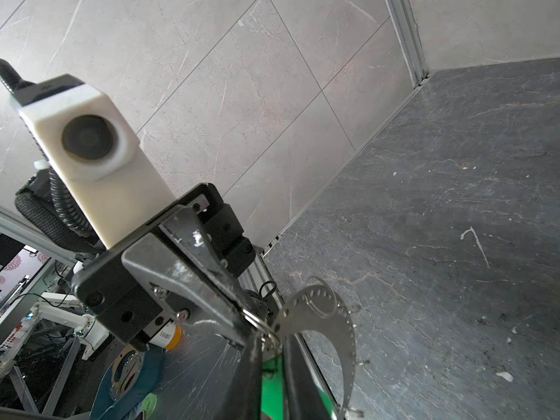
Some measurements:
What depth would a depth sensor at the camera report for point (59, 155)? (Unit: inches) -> about 3.9 in
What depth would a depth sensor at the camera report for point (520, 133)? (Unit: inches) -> about 17.0 in
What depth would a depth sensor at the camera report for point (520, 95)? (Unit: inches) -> about 18.8 in
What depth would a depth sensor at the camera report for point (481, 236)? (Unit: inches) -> about 14.8 in
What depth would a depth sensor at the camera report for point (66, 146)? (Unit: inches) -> about 3.9 in
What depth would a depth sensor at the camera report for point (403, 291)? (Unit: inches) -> about 15.7 in
